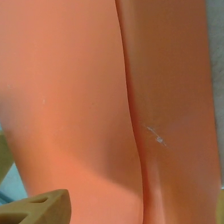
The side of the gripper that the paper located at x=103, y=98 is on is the left.
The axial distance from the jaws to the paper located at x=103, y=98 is 1.9 cm.
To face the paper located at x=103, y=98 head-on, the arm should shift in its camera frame up.
